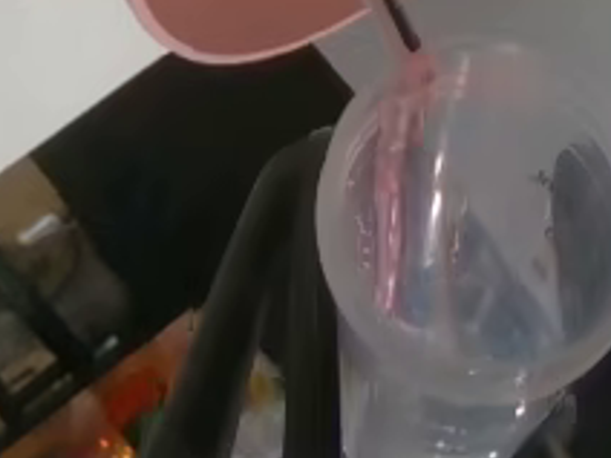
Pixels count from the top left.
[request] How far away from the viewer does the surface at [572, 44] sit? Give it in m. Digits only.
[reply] 0.459
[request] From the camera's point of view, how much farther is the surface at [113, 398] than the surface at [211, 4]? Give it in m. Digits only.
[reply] 0.595
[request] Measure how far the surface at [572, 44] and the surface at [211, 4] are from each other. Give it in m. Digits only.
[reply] 0.271
